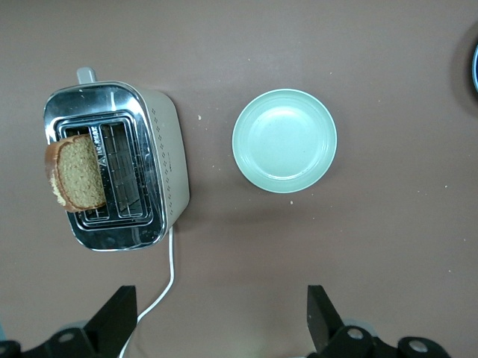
Prompt: Does the toaster appear somewhere other than right of the photo's centre?
Response: Yes.

Prompt: Left or right: which direction should I push the toaster to close its gap with the photo's centre line?
Response: Right.

